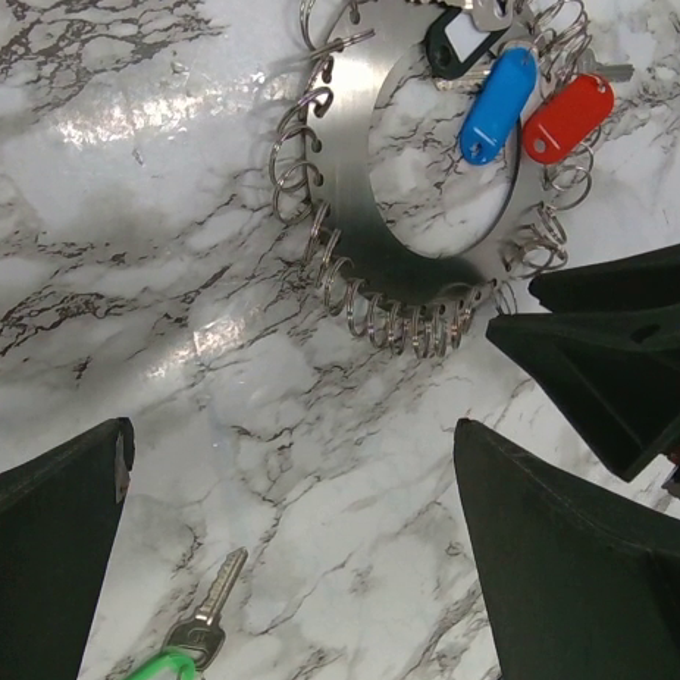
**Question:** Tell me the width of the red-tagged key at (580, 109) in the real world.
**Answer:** around 0.022 m

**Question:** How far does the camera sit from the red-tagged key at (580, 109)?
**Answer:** around 0.252 m

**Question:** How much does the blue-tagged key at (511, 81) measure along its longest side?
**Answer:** around 0.049 m

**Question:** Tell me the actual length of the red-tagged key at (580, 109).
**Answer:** around 0.050 m

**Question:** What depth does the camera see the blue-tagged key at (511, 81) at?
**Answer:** around 0.235 m

